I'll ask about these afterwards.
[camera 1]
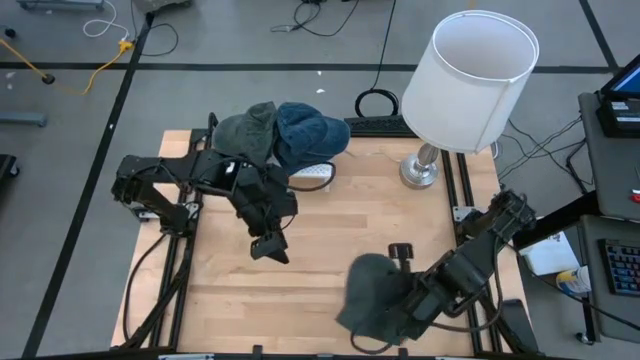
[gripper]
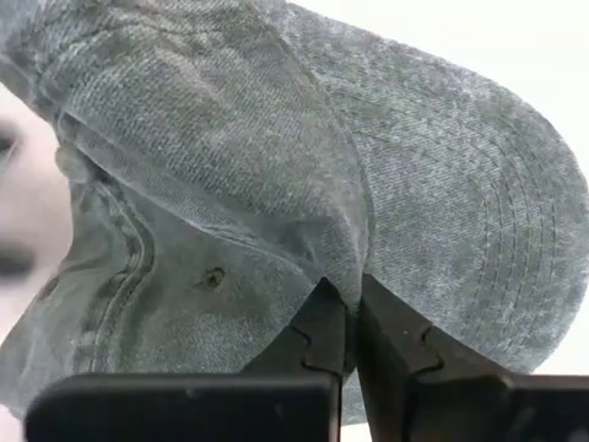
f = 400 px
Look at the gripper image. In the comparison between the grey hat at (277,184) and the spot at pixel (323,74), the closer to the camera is the grey hat at (277,184).
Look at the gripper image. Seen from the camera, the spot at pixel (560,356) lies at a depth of 14.8 inches.
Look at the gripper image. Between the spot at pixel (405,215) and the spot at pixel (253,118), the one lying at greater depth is the spot at pixel (405,215).
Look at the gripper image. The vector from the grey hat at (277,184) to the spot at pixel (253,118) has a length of 0.8 inches.
